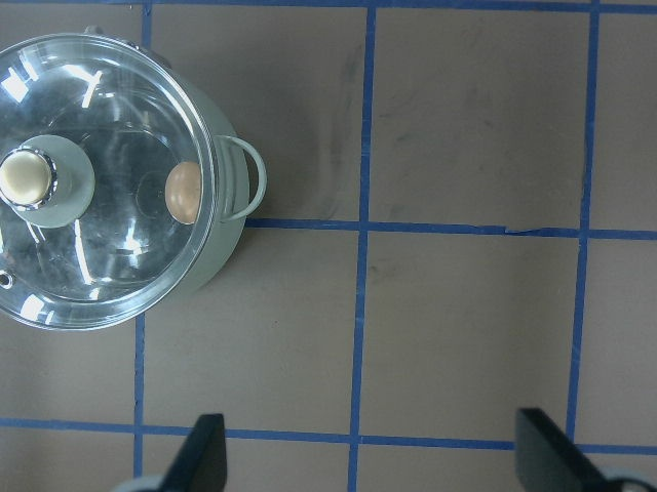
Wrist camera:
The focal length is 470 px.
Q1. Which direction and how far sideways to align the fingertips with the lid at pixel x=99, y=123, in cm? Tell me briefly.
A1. Around 23.8 cm left.

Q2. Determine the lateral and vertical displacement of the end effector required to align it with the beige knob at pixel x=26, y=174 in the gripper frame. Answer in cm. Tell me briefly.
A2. Move 21.7 cm left and 9.2 cm up.

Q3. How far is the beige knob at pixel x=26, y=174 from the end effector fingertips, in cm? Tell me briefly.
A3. Distance is 28.8 cm.

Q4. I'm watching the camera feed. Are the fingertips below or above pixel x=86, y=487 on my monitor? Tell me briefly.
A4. In the picture, the fingertips are above pixel x=86, y=487.

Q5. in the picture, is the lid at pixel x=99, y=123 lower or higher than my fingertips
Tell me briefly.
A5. The lid at pixel x=99, y=123 is higher in the picture.

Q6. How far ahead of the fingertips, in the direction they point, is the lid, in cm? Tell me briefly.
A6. About 31.5 cm, forward only.

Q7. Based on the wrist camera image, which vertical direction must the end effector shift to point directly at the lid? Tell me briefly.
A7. Move the hand up.

